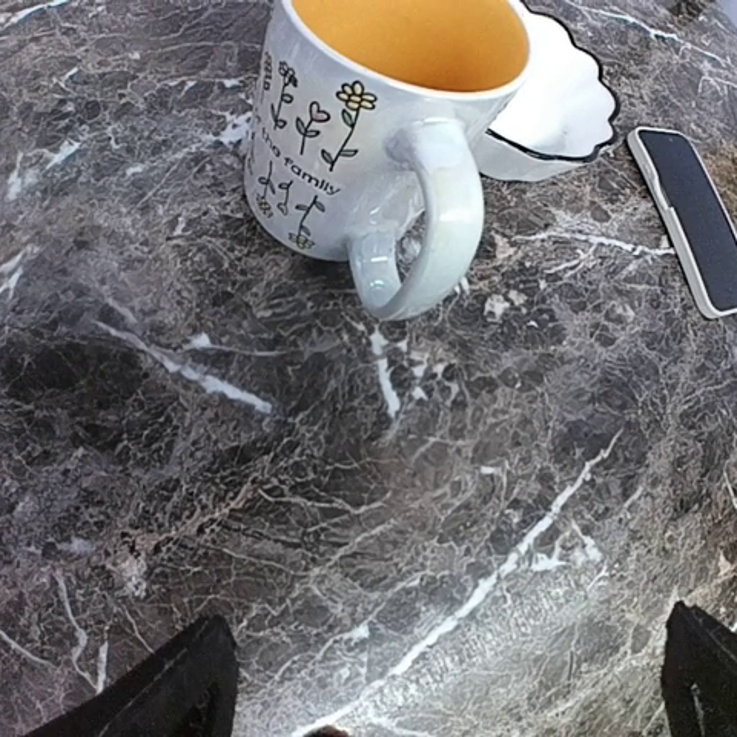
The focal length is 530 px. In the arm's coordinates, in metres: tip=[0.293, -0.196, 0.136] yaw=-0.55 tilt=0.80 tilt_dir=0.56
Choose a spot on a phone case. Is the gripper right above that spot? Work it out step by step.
Phone case: at (694, 280)
Going straight down, the gripper lands at: (324, 580)
Error right in the picture: about 0.238 m
Error up in the picture: about 0.174 m
Picture right, in the arm's axes = (cos(yaw), sin(yaw)) = (cos(-0.55), sin(-0.55)) = (0.853, -0.523)
Picture up, in the arm's axes = (-sin(yaw), cos(yaw)) = (0.523, 0.853)
Move = error right * picture right + error up * picture up = 0.238 * (0.853, -0.523) + 0.174 * (0.523, 0.853) = (0.294, 0.024) m
New position = tip + move = (0.293, -0.196) + (0.294, 0.024) = (0.587, -0.172) m
Distance to move = sqrt(0.294^2 + 0.024^2) = 0.295 m
Lined up (within 0.02 m)? 0.295 >= 0.02, so no
